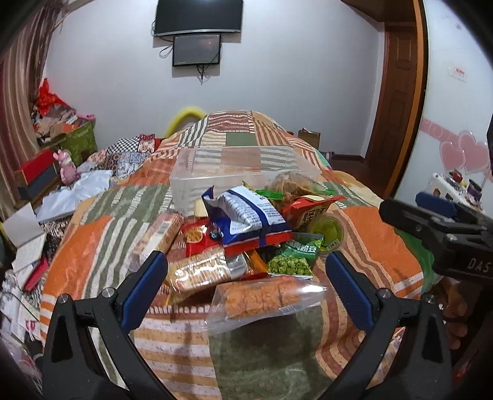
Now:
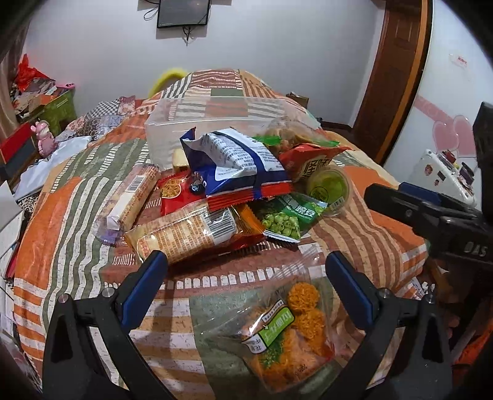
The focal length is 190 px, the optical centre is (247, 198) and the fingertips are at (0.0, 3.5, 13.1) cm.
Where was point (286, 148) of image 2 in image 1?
[289, 199]
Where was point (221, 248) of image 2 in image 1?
[235, 281]
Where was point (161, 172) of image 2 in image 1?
[184, 218]
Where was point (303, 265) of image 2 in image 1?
[301, 296]
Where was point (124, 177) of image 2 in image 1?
[152, 221]
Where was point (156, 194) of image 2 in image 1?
[181, 237]
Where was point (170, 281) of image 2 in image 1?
[193, 306]
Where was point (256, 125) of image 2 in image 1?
[265, 178]
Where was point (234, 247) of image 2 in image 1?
[246, 281]
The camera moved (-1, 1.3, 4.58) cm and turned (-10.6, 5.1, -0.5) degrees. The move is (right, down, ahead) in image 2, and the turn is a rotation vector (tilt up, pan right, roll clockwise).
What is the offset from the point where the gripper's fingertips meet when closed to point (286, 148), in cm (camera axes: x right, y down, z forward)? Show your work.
In image 1: (289, 199)
Lens distortion: too large to triangulate
Depth ≈ 20.2 cm
Right of the camera ≈ 4.3 cm
Down from the camera ≈ -5.6 cm
Offset = (right, down, depth) - fingertips = (4.3, -5.6, 20.2) - (0.0, 3.5, 13.1) = (4.3, -9.1, 7.1) cm
Between the fingers? no
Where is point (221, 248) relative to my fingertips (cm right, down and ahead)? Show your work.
In image 1: (235, 281)
Lens distortion: small
With the camera's turn undone = (235, 281) rotated by (10.6, -5.1, 0.5) degrees = (219, 242)
Parallax in y = 242 - 248 = -6 px, too small to triangulate
Depth ≈ 13.1 cm
Right of the camera = (x - centre x) * depth / focal length = (221 - 247) * 13.1 / 190 = -1.8 cm
Down from the camera = (y - centre y) * depth / focal length = (248 - 198) * 13.1 / 190 = 3.4 cm
Offset = (right, down, depth) - fingertips = (-1.8, 3.4, 13.1) - (0.0, 3.5, 13.1) = (-1.8, -0.1, 0.0) cm
Between the fingers? yes
